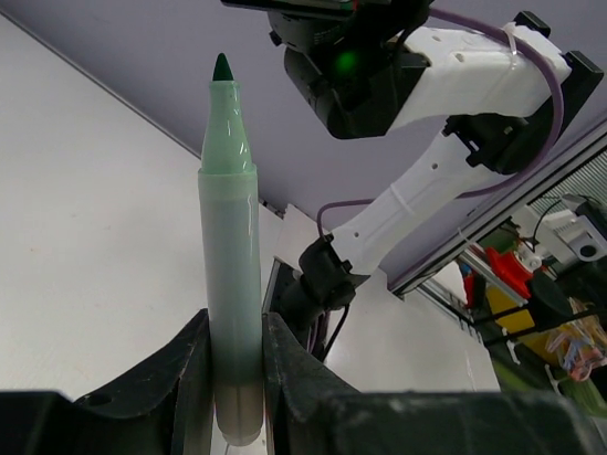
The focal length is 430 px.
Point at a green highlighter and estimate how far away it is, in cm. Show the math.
Pixel: (227, 173)
Edges: (204, 251), (257, 249)
Span in pixels = √((257 − 204)² + (251 − 249)²) = 53 px
True span ≈ 1.4 cm
Distance = focal length × true span ÷ span in pixels = 430 × 1.4 ÷ 53 = 11.4 cm
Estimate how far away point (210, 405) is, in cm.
8.6
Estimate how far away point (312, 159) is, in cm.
83.2
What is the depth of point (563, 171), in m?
0.731
